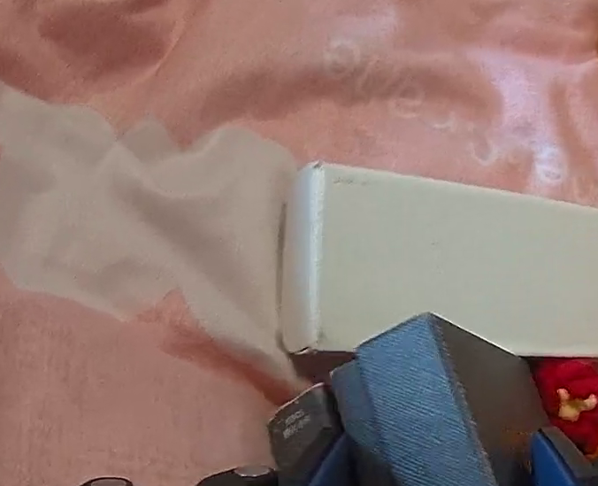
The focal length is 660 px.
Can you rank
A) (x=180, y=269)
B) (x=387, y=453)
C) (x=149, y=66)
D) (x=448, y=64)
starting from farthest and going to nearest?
(x=448, y=64)
(x=149, y=66)
(x=180, y=269)
(x=387, y=453)

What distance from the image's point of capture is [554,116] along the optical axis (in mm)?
268

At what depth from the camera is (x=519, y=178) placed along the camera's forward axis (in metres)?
0.25

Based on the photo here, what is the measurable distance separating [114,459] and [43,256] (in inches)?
2.55

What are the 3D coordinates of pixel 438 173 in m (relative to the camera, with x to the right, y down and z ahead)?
(0.051, -0.026, 0.239)

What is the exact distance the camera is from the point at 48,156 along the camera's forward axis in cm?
18.8

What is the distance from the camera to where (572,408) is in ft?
0.65

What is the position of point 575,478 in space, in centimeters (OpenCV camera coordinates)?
(4.5, 4.0, 9.8)

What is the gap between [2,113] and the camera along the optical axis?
0.591 feet

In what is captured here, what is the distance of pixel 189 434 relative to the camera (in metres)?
0.15

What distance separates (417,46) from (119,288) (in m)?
0.15

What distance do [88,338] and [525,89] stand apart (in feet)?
0.69

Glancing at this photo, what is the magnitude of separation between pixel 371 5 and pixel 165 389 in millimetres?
171

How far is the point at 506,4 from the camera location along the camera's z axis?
286 mm

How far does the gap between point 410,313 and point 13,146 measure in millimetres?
128

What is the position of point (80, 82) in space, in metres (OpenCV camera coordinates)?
(-0.079, -0.056, 0.220)

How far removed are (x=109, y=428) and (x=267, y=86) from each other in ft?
0.45

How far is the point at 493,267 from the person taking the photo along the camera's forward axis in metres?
0.21

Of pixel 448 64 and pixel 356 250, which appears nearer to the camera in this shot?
pixel 356 250

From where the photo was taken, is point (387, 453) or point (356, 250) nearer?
point (387, 453)

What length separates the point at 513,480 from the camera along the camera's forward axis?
123mm

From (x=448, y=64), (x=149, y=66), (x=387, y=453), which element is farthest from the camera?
(x=448, y=64)
